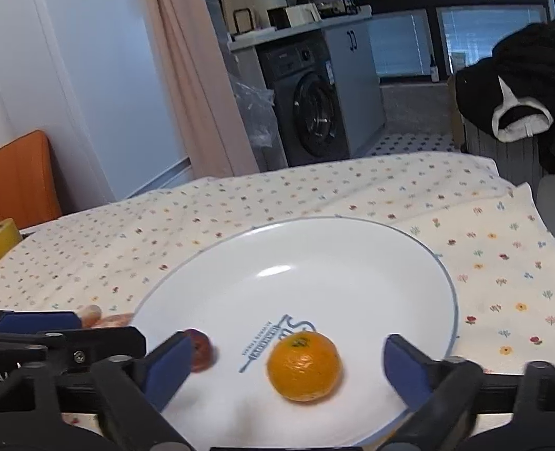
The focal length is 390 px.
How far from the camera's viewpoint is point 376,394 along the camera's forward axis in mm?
187

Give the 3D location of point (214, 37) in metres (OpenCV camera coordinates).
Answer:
(-0.217, -0.646, 1.226)

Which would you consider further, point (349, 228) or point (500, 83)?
point (500, 83)

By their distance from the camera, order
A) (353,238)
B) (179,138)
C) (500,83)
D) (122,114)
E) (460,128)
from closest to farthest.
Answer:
(353,238) < (500,83) < (122,114) < (179,138) < (460,128)

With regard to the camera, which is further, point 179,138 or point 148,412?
point 179,138

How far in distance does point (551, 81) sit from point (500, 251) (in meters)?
0.838

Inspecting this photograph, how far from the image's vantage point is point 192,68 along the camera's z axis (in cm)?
120.2

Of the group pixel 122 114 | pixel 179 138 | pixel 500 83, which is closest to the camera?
pixel 500 83

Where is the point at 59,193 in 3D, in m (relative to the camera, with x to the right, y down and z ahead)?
(-0.744, -0.117, 1.194)

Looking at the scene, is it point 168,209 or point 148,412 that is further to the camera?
point 168,209

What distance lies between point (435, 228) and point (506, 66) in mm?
876

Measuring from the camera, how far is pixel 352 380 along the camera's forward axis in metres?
0.205

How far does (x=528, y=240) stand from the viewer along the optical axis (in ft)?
0.879

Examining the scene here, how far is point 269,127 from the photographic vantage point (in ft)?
5.159

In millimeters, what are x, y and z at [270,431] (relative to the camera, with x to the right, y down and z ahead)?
(-4, 109, 189)

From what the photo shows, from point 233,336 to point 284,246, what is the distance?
8.1 cm

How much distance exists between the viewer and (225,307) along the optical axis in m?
0.285

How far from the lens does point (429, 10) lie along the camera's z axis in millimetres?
2195

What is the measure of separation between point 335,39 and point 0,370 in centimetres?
227.6

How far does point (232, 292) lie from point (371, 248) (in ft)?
0.356

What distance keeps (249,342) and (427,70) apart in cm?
269.6

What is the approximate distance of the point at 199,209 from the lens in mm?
470

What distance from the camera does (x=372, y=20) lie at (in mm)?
2457
